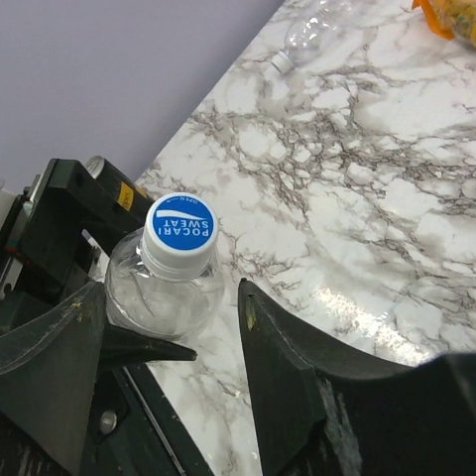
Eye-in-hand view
Q1. width of the white cap located at [179, 235]?
A1. 3 cm

Q2. the depth at the white cap located at [179, 235]?
A2. 15 cm

